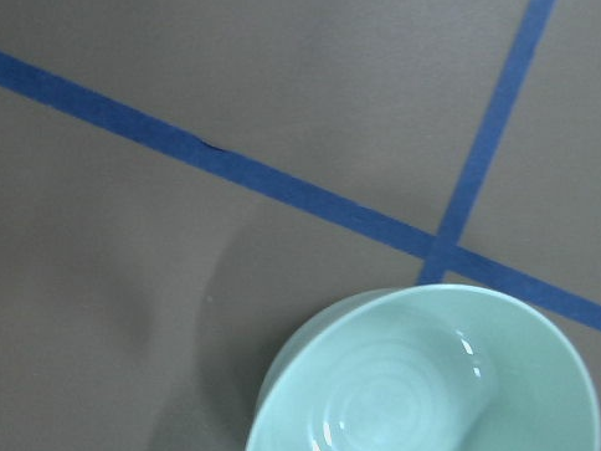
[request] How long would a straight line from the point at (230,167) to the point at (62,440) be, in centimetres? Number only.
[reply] 11.1
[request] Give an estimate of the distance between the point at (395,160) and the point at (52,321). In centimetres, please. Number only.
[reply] 13.2
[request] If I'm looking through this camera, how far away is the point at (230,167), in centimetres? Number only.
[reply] 19.9
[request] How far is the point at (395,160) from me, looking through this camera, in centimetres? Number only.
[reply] 21.1
